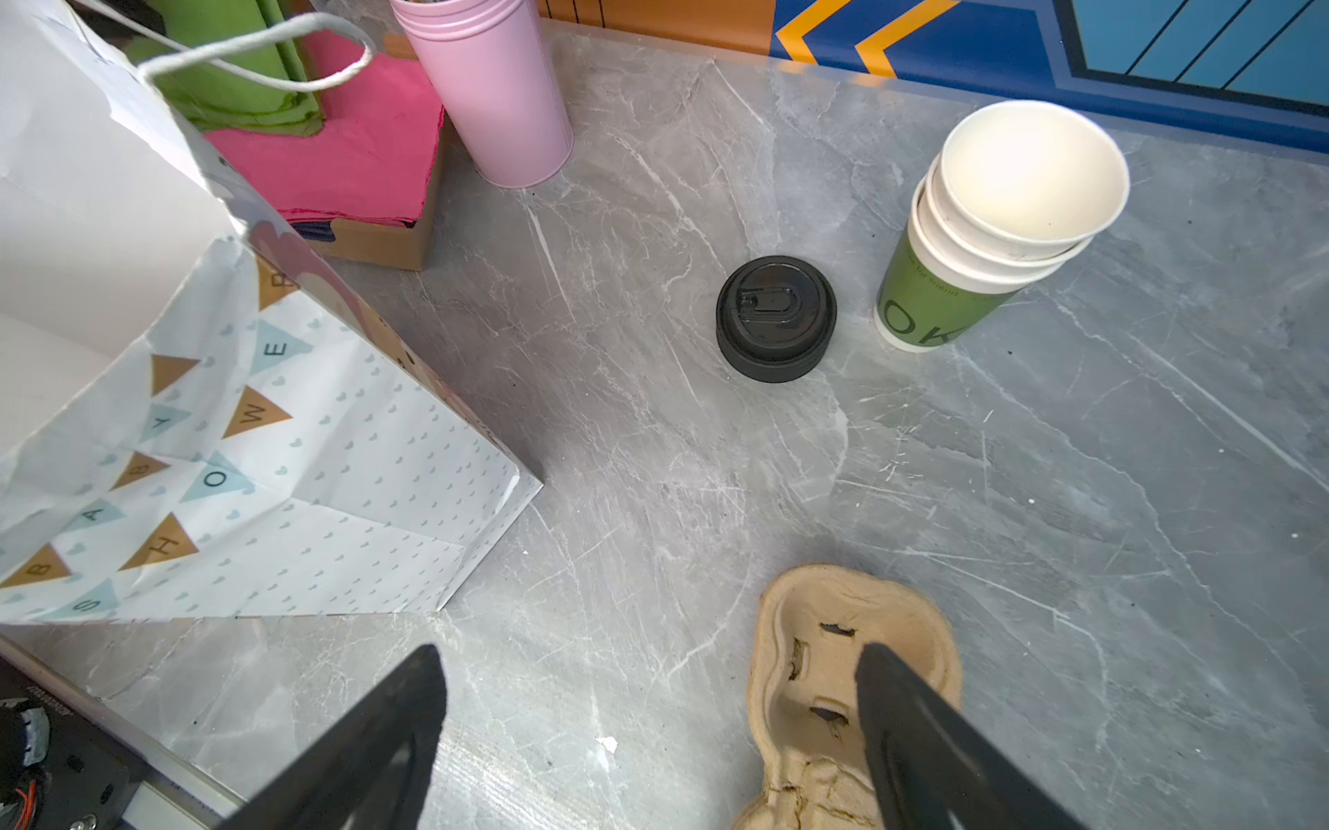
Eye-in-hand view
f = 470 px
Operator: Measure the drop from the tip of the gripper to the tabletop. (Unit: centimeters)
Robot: Roughly 24.2 cm.
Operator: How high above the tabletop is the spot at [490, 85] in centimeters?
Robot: Roughly 9.5 cm.
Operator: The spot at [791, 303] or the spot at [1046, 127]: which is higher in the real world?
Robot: The spot at [1046, 127].
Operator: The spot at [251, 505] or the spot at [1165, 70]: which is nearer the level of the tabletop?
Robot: The spot at [1165, 70].
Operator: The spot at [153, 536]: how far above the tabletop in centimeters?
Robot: Roughly 22.1 cm.
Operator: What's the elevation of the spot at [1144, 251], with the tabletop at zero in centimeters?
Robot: Roughly 0.0 cm.
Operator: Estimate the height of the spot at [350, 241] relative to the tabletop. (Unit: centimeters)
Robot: Roughly 4.9 cm.
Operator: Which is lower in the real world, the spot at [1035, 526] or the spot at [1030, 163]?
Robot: The spot at [1035, 526].
